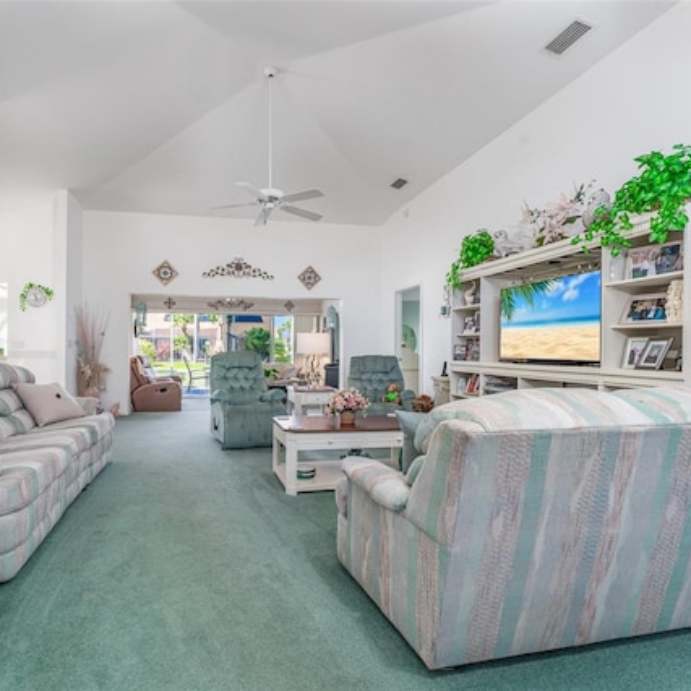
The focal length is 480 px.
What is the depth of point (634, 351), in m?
3.336
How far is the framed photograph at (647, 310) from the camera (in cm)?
326.2
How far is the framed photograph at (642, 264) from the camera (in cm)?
322.2
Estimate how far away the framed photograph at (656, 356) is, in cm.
313.7
